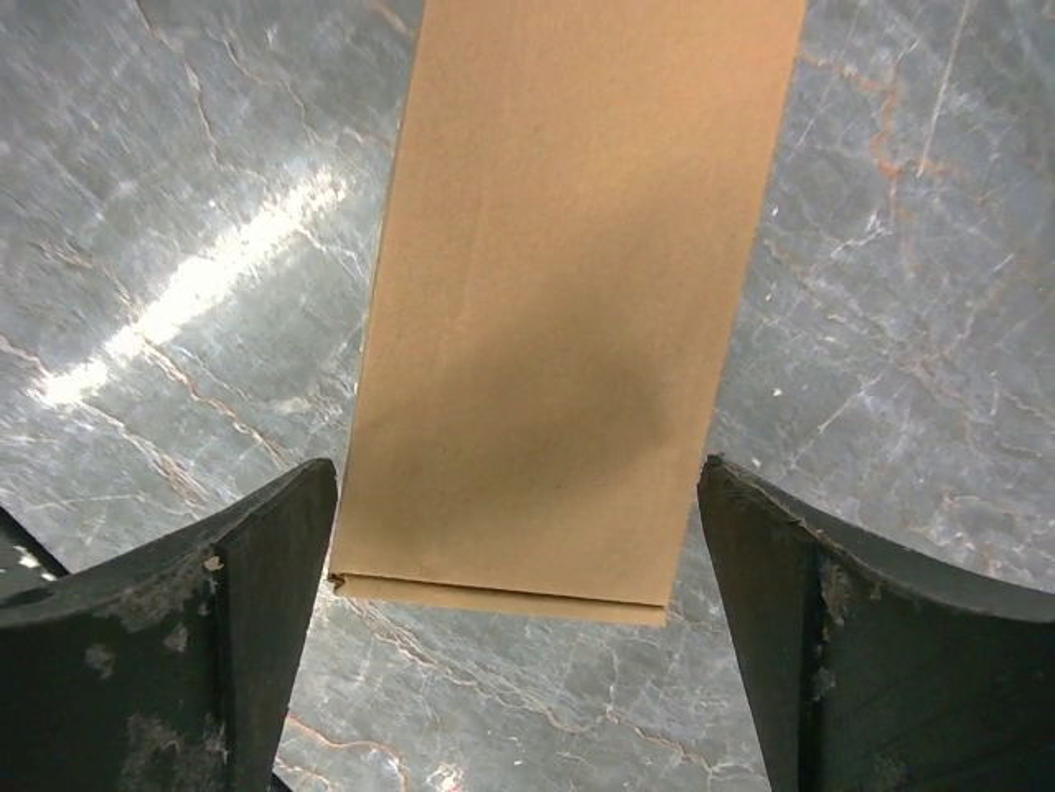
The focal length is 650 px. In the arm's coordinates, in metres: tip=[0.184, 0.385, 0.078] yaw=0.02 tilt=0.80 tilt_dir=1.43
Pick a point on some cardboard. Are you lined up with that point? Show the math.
Cardboard: at (587, 141)
Going straight down, the gripper lands at: (512, 472)
Error right in the picture ≈ 0.016 m
Error up in the picture ≈ 0.075 m
Picture right, in the arm's axes = (cos(yaw), sin(yaw)) = (cos(0.02), sin(0.02)) = (1.000, 0.020)
Picture up, in the arm's axes = (-sin(yaw), cos(yaw)) = (-0.020, 1.000)
Move = error right × picture right + error up × picture up = 0.016 × (1.000, 0.020) + 0.075 × (-0.020, 1.000) = (0.015, 0.075) m
Goal = tip + move = (0.184, 0.385) + (0.015, 0.075) = (0.199, 0.460) m
Distance to move = √(0.015² + 0.075²) = 0.076 m
Lined up (within 0.02 m)? 0.076 ≥ 0.02, so no
